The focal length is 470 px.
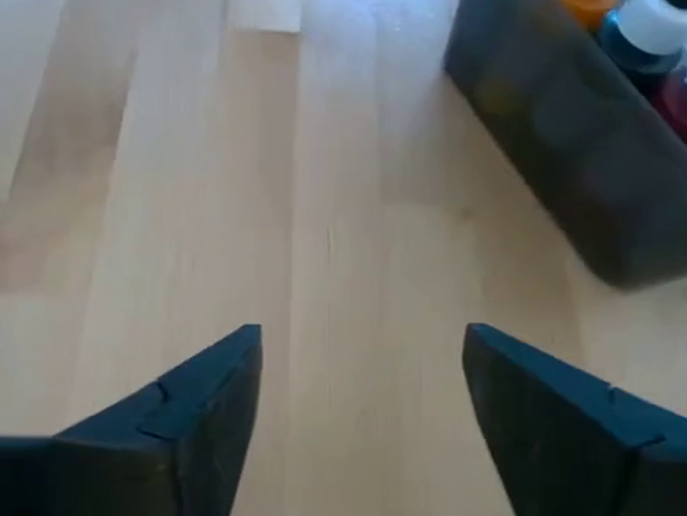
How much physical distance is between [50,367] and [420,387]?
164mm

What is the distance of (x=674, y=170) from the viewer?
20.5cm

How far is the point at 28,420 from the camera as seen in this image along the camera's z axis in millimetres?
183

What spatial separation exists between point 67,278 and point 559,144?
0.25m

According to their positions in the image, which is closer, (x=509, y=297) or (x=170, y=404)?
(x=170, y=404)

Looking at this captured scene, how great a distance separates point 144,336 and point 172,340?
0.041 ft

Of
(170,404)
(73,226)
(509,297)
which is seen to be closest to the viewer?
(170,404)

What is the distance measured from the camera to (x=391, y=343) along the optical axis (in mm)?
222

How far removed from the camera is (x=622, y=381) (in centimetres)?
23.4

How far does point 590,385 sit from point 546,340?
17.3cm

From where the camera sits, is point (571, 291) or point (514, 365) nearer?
point (514, 365)

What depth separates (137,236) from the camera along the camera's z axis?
0.22m

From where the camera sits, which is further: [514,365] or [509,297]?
[509,297]

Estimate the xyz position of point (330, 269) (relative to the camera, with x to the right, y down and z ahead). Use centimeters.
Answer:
(-0.7, 0.6, 23.2)

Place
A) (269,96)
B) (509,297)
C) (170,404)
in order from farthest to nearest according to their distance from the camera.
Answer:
1. (269,96)
2. (509,297)
3. (170,404)

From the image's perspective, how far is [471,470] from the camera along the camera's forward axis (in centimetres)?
20.6

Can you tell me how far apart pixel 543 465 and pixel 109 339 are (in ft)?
0.61

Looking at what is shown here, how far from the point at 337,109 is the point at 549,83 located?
10.9 centimetres

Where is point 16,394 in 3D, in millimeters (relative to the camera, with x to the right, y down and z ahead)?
(-138, 58, 186)

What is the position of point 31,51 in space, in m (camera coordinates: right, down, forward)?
(-0.178, -0.118, 0.253)

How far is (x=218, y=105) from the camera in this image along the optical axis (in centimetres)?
25.8

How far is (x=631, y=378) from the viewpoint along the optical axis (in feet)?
0.77

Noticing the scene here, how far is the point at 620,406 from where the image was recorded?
0.07m
